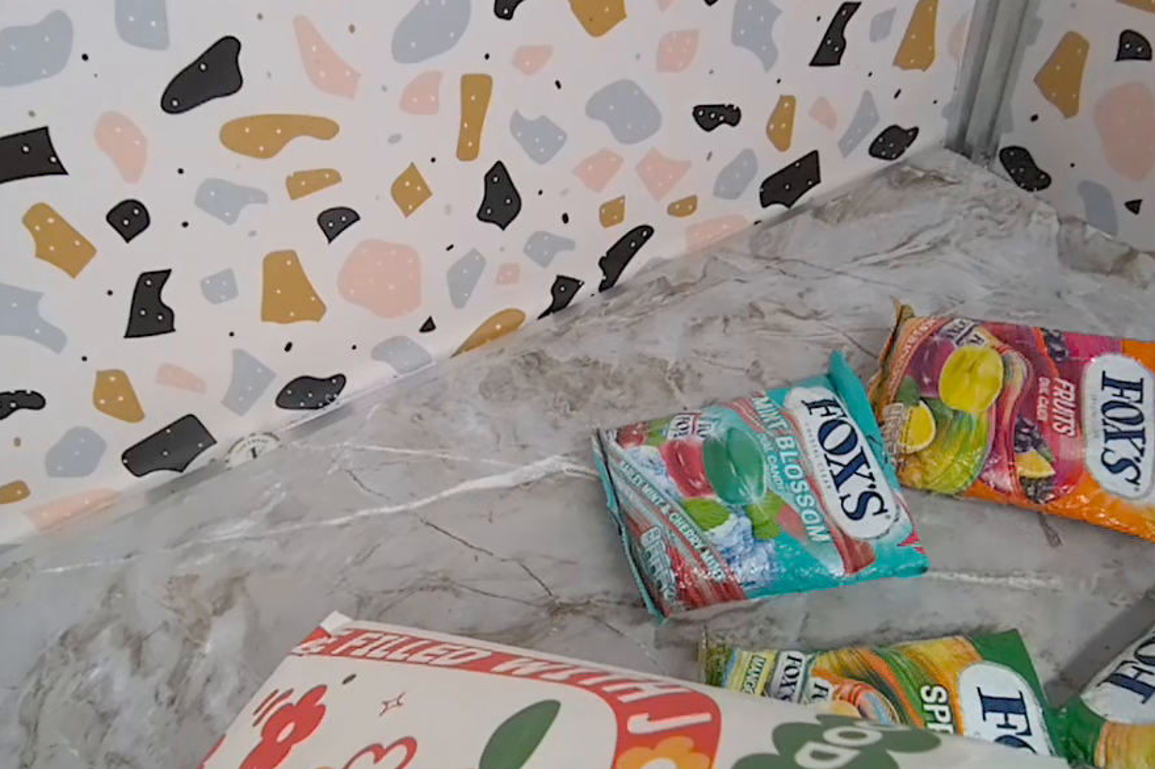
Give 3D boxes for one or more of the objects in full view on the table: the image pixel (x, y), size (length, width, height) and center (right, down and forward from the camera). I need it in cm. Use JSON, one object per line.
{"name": "teal candy bag", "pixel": [793, 488], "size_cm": [14.5, 10.7, 4.1], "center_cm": [9.2, 6.5, 47.2]}

